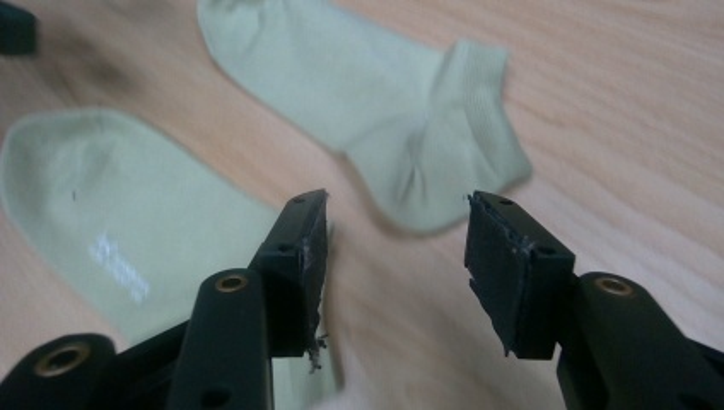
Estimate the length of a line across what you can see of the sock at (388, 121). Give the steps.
Real size ≈ 15.4 cm
Edge pixels: (234, 80), (524, 158)
Size in pixels = √((524 - 234)² + (158 - 80)²) = 300 px
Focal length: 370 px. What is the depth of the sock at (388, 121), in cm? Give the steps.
Distance from the camera = focal length × real size / size in pixels = 370 × 15.4 / 300 = 19.0 cm
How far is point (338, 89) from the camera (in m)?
0.191
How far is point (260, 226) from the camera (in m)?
0.167
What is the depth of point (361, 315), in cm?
14.8
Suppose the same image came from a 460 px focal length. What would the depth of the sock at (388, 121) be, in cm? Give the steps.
Distance from the camera = focal length × real size / size in pixels = 460 × 15.4 / 300 = 23.6 cm
